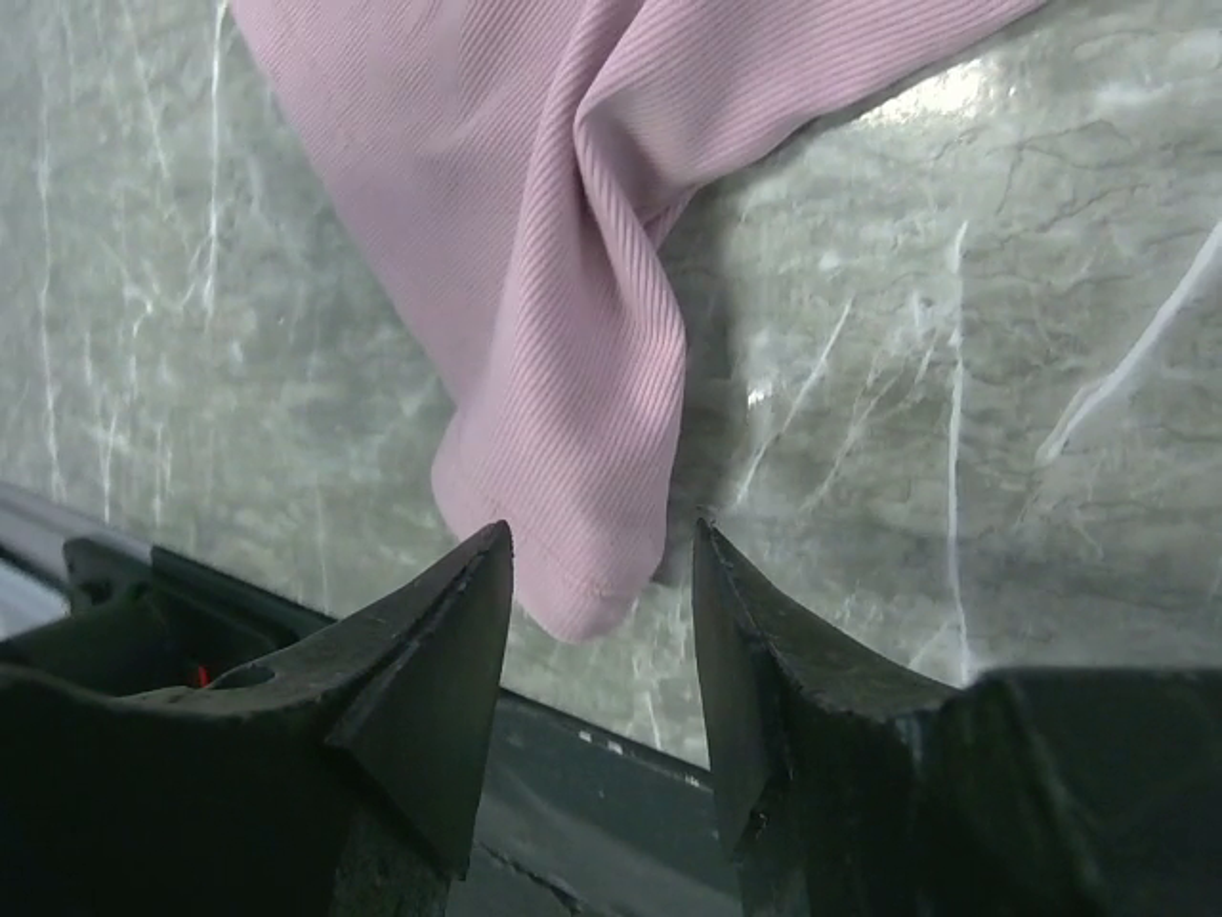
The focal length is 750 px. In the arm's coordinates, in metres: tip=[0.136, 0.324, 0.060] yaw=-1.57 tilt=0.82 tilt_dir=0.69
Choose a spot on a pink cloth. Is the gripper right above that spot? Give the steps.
Pink cloth: at (510, 151)
Spot straight below the gripper: (719, 482)
Gap right in the image ≈ -0.063 m
Gap up in the image ≈ 0.082 m
Image right, in the arm's axes = (cos(yaw), sin(yaw)) = (cos(-1.57), sin(-1.57)) = (0.001, -1.000)
Image up, in the arm's axes = (-sin(yaw), cos(yaw)) = (1.000, 0.001)
Move = gap right * image right + gap up * image up = -0.063 * (0.001, -1.000) + 0.082 * (1.000, 0.001) = (0.082, 0.063) m
Goal = tip + move = (0.136, 0.324) + (0.082, 0.063) = (0.218, 0.387) m
Length of the move = sqrt(0.082^2 + 0.063^2) = 0.103 m
Lined up (within 0.02 m)? 0.103 >= 0.02, so no
